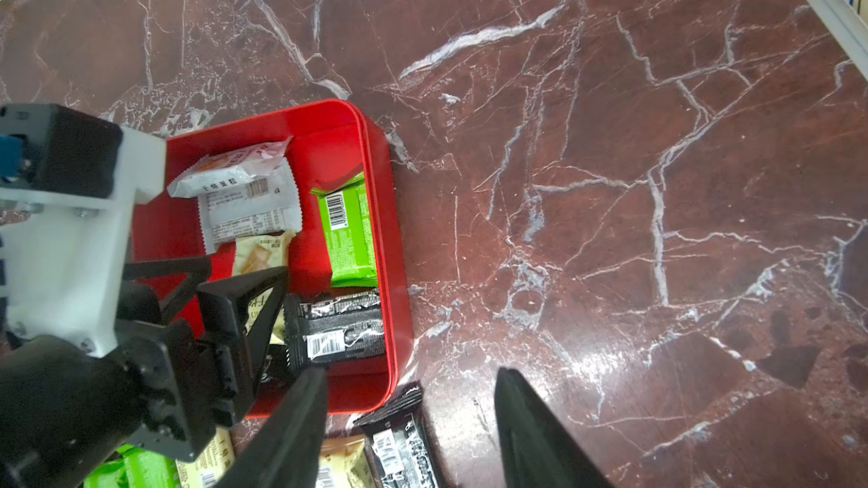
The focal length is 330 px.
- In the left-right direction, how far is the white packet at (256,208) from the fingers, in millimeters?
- left: 126mm
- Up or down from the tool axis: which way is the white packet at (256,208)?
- down
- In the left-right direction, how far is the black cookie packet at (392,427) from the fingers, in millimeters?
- left: 13mm
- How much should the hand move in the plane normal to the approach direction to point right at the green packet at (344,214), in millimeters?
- left: 51mm, then down: 34mm
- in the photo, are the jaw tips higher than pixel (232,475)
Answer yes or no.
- yes
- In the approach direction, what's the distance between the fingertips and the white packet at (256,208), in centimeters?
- 17.2cm
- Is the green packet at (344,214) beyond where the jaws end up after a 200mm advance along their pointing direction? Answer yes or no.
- no
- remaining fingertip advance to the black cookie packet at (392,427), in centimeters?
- 8.0cm
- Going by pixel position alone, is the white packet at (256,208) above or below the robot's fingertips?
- above
